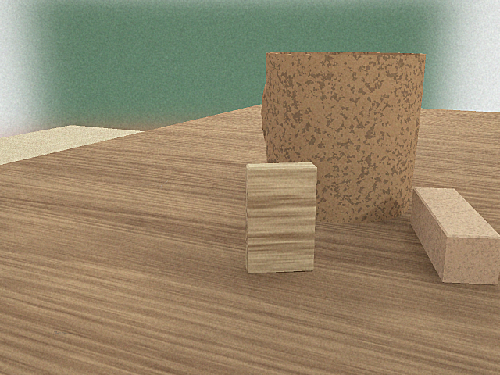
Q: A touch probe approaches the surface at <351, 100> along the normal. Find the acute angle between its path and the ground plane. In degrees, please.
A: 1
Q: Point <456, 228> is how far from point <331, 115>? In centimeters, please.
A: 9.8
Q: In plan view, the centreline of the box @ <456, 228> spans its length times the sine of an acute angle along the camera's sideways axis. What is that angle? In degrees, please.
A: 6
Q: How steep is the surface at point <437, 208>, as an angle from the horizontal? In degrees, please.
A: 0
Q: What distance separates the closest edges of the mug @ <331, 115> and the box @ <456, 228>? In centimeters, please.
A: 1.3
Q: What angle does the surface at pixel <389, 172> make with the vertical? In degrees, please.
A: 2
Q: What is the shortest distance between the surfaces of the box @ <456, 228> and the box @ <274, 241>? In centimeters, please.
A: 5.7
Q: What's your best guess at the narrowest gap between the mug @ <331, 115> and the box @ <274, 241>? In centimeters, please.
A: 6.6
